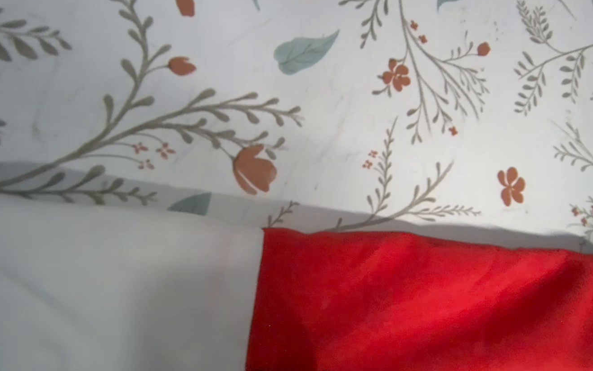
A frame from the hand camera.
Depth estimate for the spot at (423, 246), please.
11.4 cm
how far is the spot at (471, 81) from the spot at (525, 95) in real life
3.2 cm
Guess how far the spot at (475, 71) is from the lens.
15.0 cm
The spot at (211, 285) and the spot at (471, 81): which is further from the camera?
The spot at (471, 81)
What's the depth of the spot at (229, 106) in this frame?
11.3 cm
In this photo, does the spot at (525, 95) lie less than 9.5 cm from the point the shot was taken from? True or false?
False
